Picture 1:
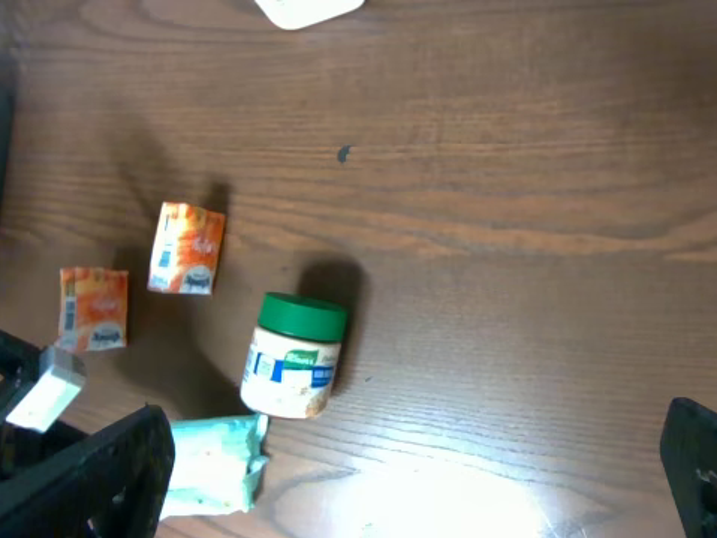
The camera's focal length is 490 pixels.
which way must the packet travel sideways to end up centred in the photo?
right

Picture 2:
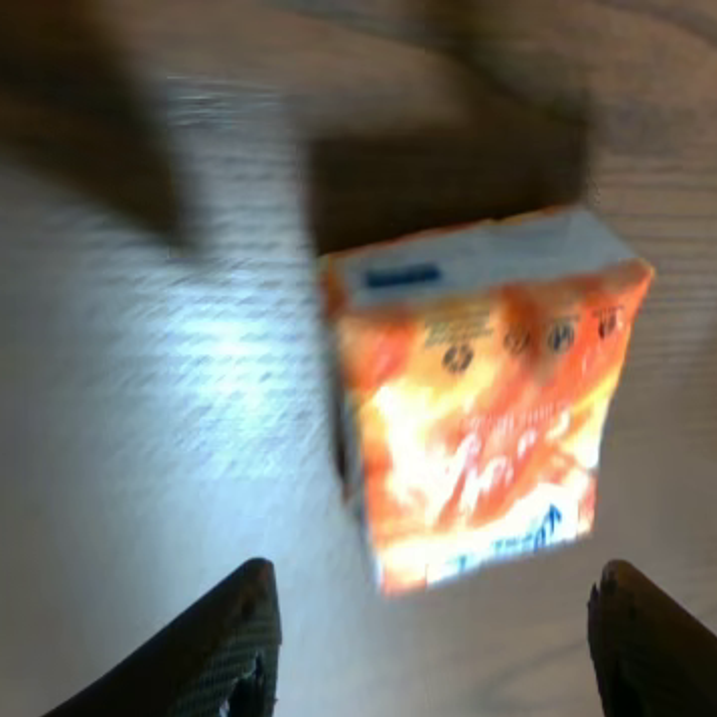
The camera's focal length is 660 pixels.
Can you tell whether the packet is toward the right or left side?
right

